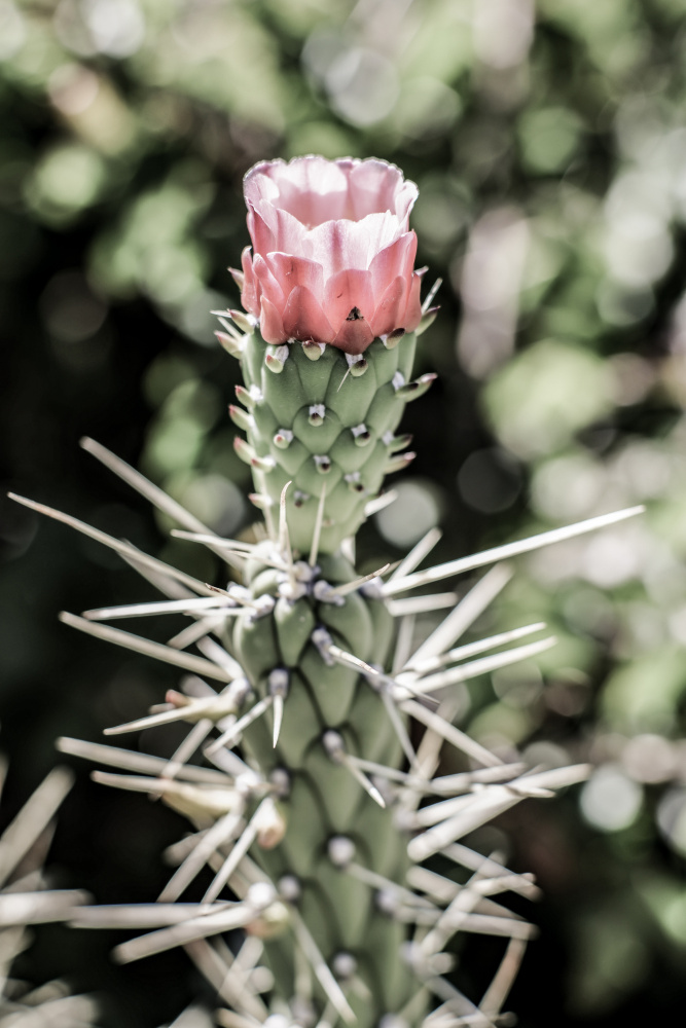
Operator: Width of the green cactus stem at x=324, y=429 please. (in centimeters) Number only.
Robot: 3.4
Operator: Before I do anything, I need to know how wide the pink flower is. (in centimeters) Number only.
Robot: 3.0
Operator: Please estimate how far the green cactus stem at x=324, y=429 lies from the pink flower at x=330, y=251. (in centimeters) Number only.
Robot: 3.2
